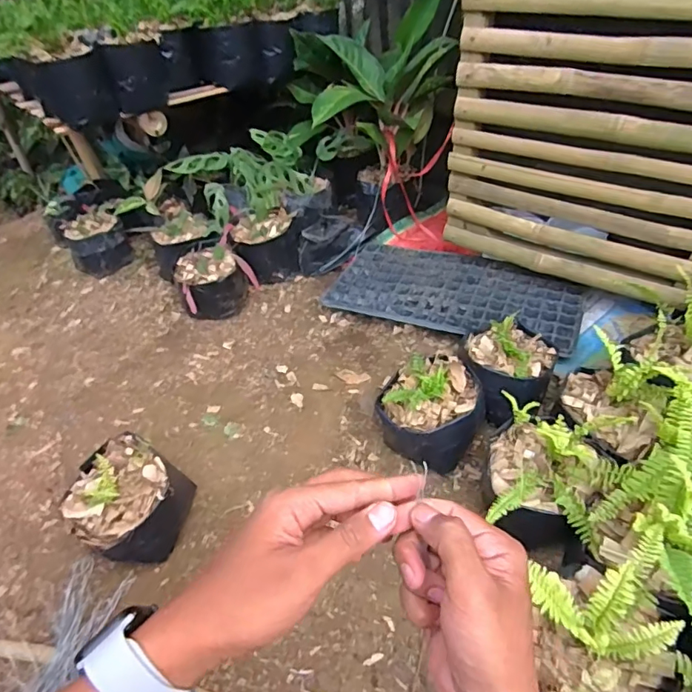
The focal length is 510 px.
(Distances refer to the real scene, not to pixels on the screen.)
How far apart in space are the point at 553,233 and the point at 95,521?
3.121 feet

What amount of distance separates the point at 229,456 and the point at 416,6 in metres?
1.203

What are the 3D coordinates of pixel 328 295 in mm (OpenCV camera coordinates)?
(-39, -115, 1142)

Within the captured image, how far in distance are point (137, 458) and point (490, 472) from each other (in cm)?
50.9

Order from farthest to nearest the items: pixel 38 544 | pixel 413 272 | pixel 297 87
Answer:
pixel 297 87 → pixel 413 272 → pixel 38 544

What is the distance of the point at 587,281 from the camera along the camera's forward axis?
101.7cm

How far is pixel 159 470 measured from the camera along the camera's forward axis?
0.731 metres

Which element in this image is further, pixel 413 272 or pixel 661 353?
pixel 413 272

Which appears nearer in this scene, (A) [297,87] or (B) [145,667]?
(B) [145,667]

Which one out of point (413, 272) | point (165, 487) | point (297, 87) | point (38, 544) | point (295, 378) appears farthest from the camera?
point (297, 87)

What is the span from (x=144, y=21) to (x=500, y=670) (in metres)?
1.486

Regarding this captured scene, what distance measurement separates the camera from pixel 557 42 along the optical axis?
0.805 metres

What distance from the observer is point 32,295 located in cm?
135.1

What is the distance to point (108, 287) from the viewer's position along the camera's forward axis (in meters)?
1.334

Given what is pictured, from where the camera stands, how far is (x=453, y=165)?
103.3cm

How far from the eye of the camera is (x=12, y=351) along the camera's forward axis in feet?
3.804

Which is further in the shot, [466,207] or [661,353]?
[466,207]

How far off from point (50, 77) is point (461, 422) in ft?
3.561

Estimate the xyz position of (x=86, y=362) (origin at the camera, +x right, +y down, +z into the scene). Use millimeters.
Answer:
(-571, 37, 1111)

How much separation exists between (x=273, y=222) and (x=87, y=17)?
717 mm

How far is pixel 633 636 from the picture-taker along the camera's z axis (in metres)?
0.459

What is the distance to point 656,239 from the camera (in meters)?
0.891

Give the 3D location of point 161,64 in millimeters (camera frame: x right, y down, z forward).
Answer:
(-428, -653, 1169)
